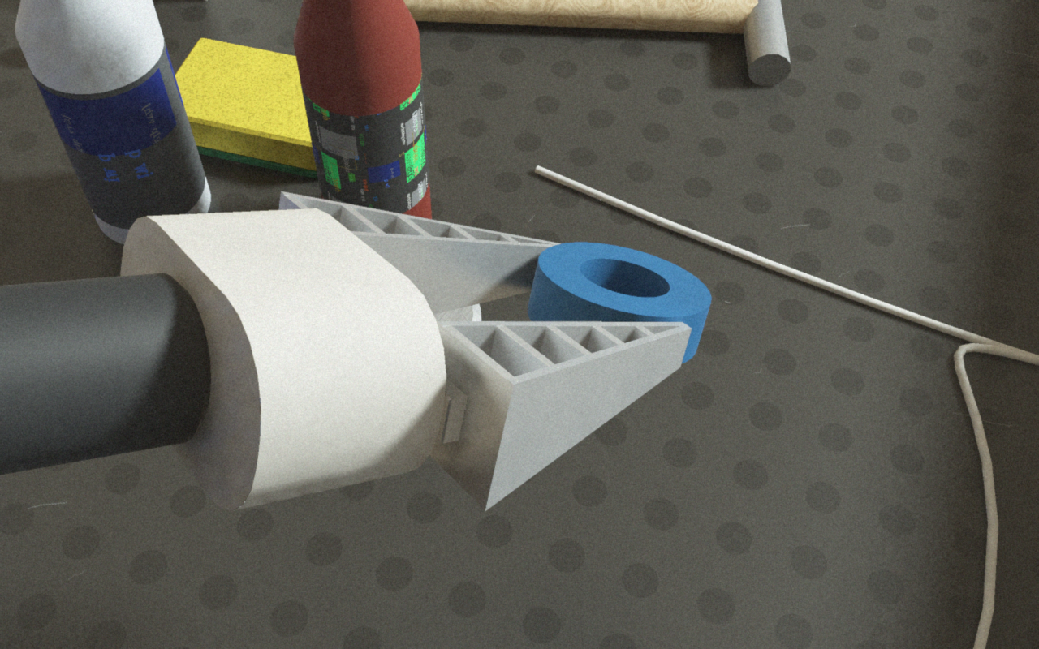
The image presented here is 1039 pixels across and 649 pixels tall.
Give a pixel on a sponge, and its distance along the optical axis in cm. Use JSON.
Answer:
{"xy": [247, 106], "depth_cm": 65.5}

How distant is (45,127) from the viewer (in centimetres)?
68.3

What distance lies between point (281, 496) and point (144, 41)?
34.0cm

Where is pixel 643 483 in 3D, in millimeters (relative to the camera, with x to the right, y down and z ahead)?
(61, 78, 544)

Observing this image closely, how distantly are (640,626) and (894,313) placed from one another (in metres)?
0.233

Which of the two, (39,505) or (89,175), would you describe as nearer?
(39,505)

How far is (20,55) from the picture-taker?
722 mm

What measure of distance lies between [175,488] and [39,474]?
0.068 m

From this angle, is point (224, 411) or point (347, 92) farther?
point (347, 92)

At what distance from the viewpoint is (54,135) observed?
0.679 m

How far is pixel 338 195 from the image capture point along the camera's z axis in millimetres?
581

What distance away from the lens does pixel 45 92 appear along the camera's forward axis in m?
0.544

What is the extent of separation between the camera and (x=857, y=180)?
66.9 centimetres

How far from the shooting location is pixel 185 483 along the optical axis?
0.539 m

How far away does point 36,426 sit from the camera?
0.818 ft

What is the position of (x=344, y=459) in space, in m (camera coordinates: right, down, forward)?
(-0.044, 0.034, 0.276)

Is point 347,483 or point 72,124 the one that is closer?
point 347,483

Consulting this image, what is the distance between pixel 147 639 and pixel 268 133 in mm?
294
